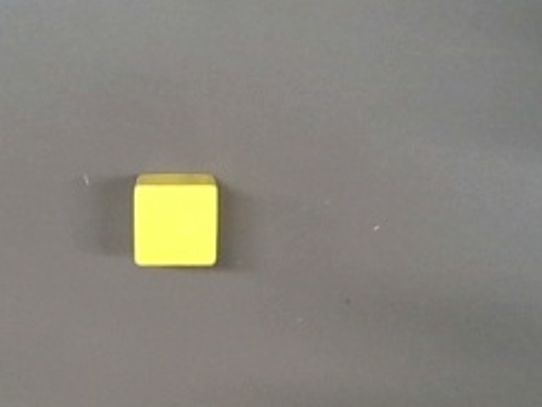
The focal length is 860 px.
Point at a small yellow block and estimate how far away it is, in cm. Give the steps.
Position in the image: (175, 203)
Opposite edges: (176, 174), (176, 265)
Size in the image = 265 - 174 = 91 px
Real size ~ 5.5 cm
Distance from the camera = focal length * real size / size in the image = 860 * 5.5 / 91 = 52.0 cm
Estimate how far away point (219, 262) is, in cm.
56.8
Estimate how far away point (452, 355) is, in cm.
57.4
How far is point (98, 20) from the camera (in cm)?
53.6
